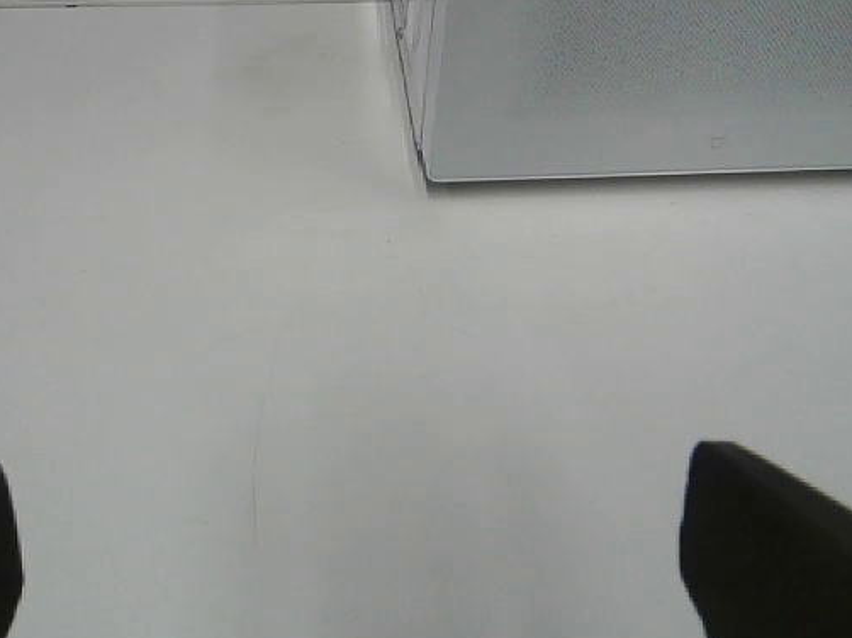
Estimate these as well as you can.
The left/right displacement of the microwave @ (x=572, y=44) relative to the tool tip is 129 millimeters right.
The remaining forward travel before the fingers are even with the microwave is 365 millimeters.
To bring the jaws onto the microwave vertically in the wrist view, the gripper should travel 34 millimeters up.
